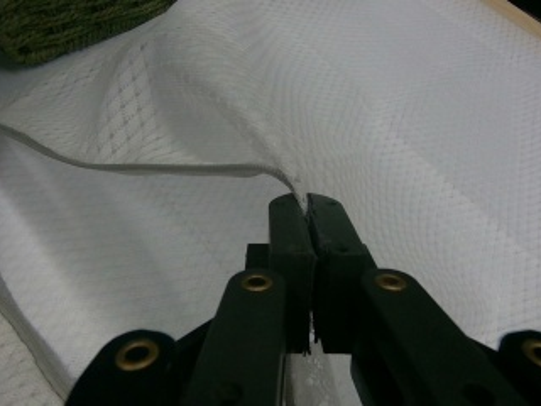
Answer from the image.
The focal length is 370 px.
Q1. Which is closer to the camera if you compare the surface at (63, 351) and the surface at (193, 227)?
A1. the surface at (63, 351)

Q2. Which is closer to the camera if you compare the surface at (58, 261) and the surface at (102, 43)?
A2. the surface at (58, 261)

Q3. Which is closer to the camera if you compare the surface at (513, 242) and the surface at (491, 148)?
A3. the surface at (513, 242)

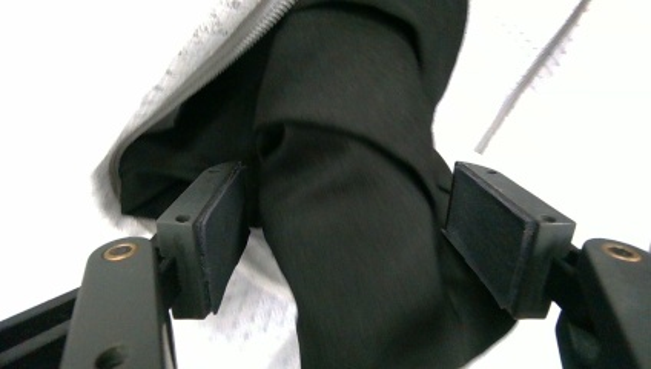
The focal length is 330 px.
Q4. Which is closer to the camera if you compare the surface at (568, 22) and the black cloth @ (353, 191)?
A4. the black cloth @ (353, 191)

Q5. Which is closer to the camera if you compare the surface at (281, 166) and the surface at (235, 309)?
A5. the surface at (281, 166)

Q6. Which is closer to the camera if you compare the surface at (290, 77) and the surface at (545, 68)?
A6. the surface at (290, 77)

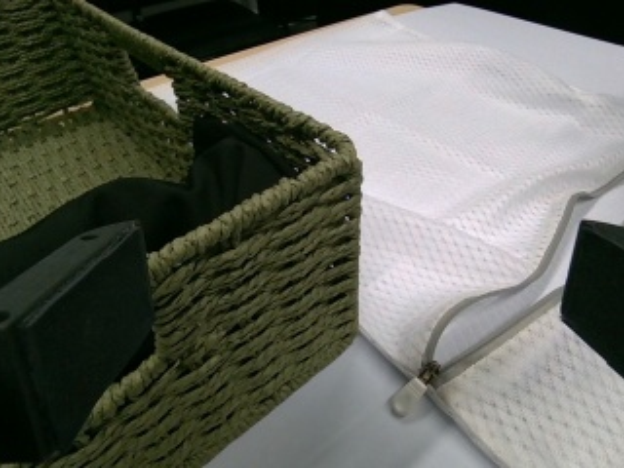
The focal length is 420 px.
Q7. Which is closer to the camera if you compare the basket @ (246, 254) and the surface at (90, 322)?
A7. the surface at (90, 322)

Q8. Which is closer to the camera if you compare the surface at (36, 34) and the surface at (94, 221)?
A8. the surface at (94, 221)

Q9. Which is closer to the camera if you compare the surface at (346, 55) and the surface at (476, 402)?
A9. the surface at (476, 402)

